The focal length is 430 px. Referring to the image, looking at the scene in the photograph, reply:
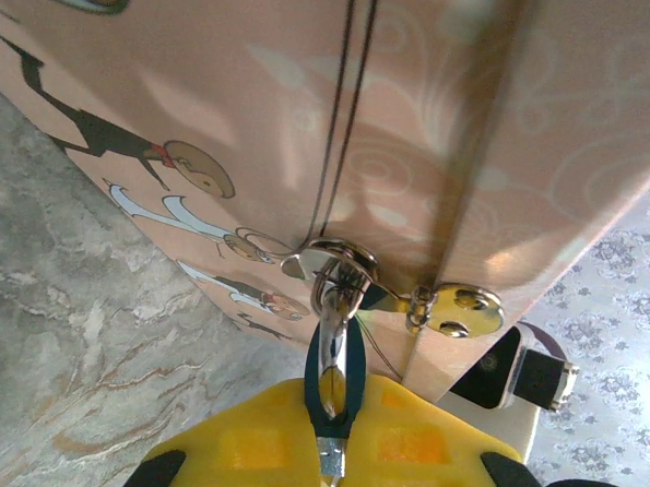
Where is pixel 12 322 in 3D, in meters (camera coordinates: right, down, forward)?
(-0.058, 0.015, 0.078)

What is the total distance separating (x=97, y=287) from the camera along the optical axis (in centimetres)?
9.7

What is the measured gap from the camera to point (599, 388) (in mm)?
1337

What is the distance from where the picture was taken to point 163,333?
0.422 feet

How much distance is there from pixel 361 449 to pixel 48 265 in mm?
68

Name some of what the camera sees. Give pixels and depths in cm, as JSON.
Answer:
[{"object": "padlock", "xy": [331, 366], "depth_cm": 7.7}, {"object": "clasp", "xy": [337, 257], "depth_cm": 7.5}]

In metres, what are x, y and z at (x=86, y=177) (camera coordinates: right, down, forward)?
(-0.048, -0.013, 0.086)

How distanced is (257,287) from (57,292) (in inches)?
1.80

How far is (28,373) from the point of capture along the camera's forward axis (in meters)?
0.085

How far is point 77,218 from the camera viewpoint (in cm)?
8.7

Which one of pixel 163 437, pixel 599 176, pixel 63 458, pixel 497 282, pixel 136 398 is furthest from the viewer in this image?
pixel 163 437

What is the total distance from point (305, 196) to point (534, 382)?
7.05 inches

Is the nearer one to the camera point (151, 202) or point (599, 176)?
point (599, 176)

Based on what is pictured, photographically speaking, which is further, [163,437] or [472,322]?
[163,437]

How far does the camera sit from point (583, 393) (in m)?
1.361

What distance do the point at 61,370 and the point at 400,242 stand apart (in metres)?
0.079

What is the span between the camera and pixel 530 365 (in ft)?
0.645

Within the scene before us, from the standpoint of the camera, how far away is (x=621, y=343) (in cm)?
129.1
